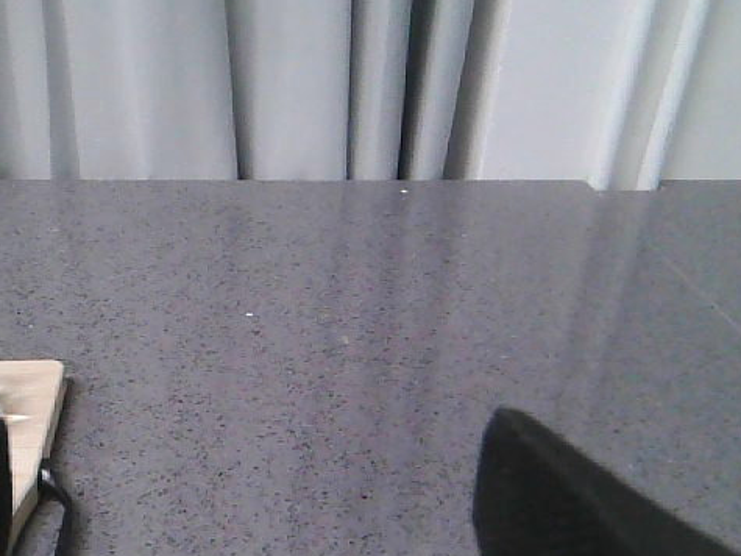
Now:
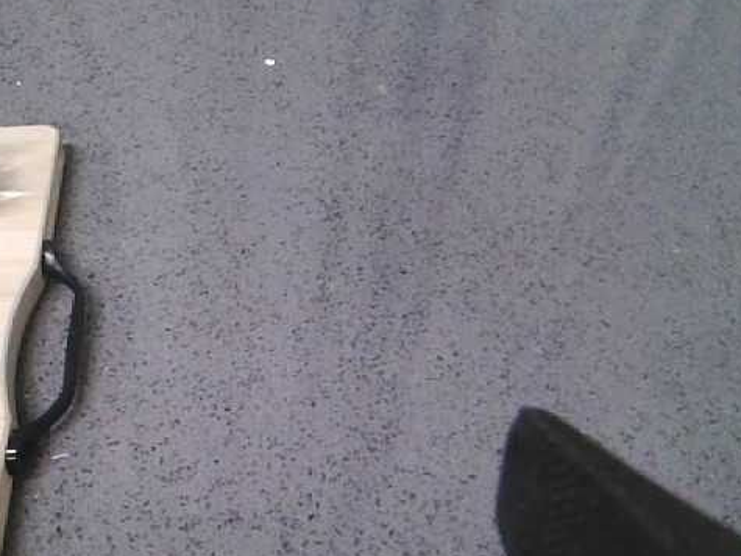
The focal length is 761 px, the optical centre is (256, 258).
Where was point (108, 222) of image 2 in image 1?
[100, 446]
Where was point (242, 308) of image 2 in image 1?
[217, 526]
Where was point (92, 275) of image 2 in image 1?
[82, 493]
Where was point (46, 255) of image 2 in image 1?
[42, 471]
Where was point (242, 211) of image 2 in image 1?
[221, 439]
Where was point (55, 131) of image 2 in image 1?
[61, 365]
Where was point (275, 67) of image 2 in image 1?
[254, 319]
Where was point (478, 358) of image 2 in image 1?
out of view
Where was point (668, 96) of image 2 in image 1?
[589, 354]
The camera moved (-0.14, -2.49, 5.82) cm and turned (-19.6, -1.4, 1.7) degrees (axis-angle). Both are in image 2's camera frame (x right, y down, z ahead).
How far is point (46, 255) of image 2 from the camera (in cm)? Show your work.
Match in image 1: (42, 471)
Lens distortion: small
Without the rotation = (42, 471) rotated by (19.6, 1.4, -1.7) degrees = (72, 210)
Shift in y = 210 - 255 = -45 px
Pixels from centre = 210 - 258 = -48 px
Depth = (focal length * move down - pixels from centre * move ahead) / shift = (761 * (-2.49) - (-48) * 5.82) / (-45) = (-1894.89 - (-279.36)) / (-45) = -1615.53 / (-45) = 35.9 cm
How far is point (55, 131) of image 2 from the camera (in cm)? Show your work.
Match in image 1: (61, 365)
Lens distortion: small
Without the rotation = (61, 365) rotated by (19.6, 1.4, -1.7) degrees = (78, 108)
Shift in x = 78 - 55 = 23 px
Pixels from centre = 78 - 256 = -178 px
Depth = (focal length * move right - pixels from centre * move ahead) / shift = (761 * (-0.14) - (-178) * 5.82) / 23 = (-106.54 - (-1035.96)) / 23 = 929.42 / 23 = 40.4 cm
